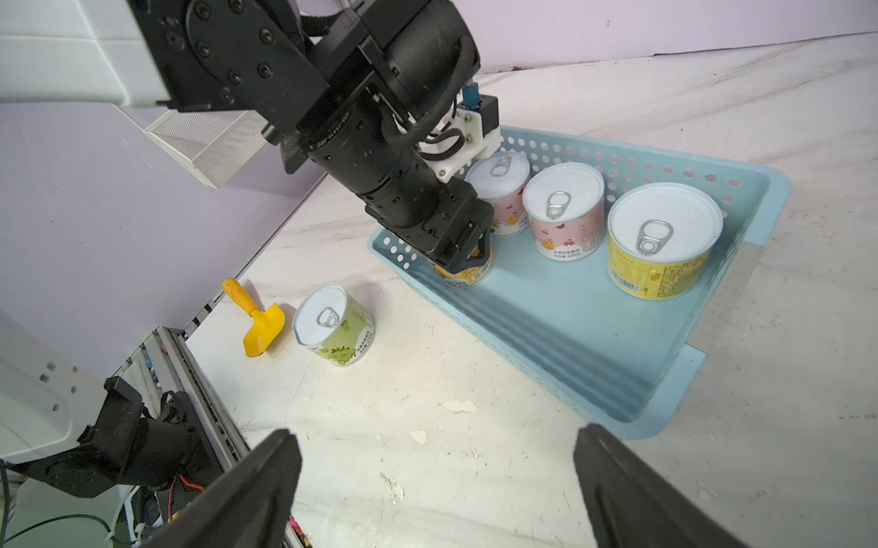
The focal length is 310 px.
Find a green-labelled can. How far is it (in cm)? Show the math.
Pixel: (334, 326)
Edge pixels: (304, 300), (363, 354)
Span in pixels = √((363 − 304)² + (354 − 300)²) = 80 px
Real span ≈ 9.4 cm
Depth = focal length × real span ÷ span in pixels = 310 × 9.4 ÷ 80 = 36.4 cm
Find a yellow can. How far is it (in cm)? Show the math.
Pixel: (471, 280)
Edge pixels: (442, 278), (493, 263)
Span in pixels = √((493 − 442)² + (278 − 263)²) = 53 px
Real span ≈ 6.0 cm
Depth = focal length × real span ÷ span in pixels = 310 × 6.0 ÷ 53 = 35.1 cm
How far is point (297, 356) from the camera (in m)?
0.419
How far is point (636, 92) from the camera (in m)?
0.428
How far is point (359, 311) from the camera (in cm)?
36.9
